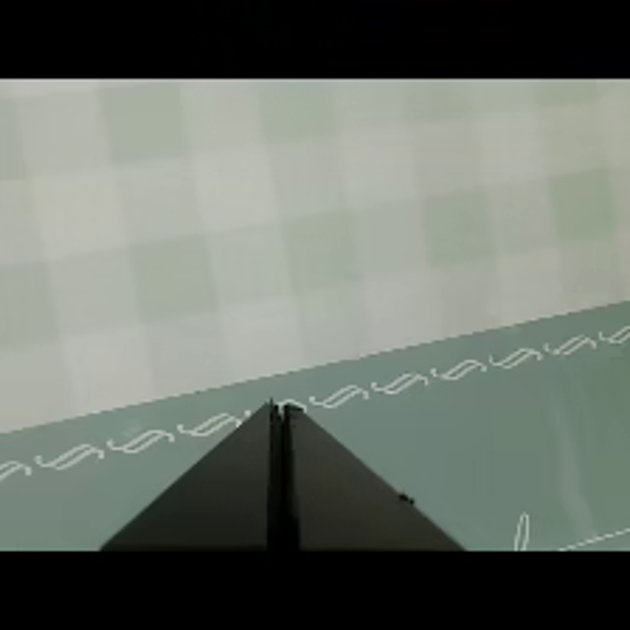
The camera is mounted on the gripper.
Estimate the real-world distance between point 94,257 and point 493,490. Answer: 245 mm
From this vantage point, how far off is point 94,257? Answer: 326 mm
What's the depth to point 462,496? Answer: 368 mm
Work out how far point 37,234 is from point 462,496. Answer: 257 mm
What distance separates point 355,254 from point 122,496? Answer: 169 mm
